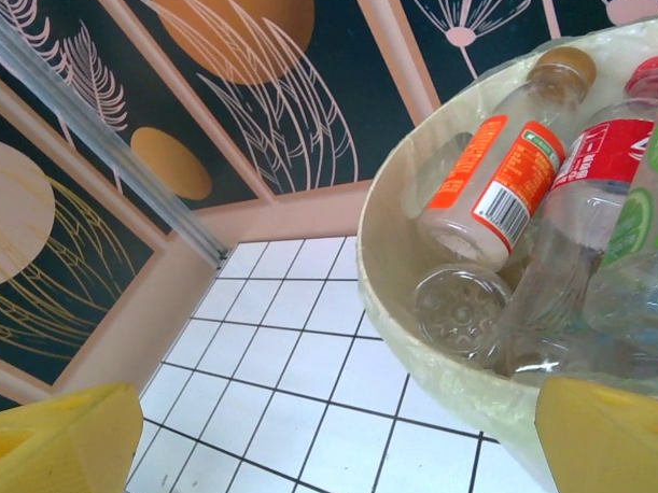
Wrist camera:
Prompt: Does the orange-labelled bottle at (497, 183) appear closer to the camera than point (320, 247) in this picture? True or false?
Response: true

Prompt: Point (93, 188) is how far from the camera?
Response: around 80.3cm

Prompt: What distance separates point (3, 205) from the camera?
Response: around 69.0cm

Prompt: please estimate depth for point (418, 424)
Response: around 48.1cm

Prompt: Where along the depth axis is point (357, 304), counting from the camera?
Response: around 65.2cm

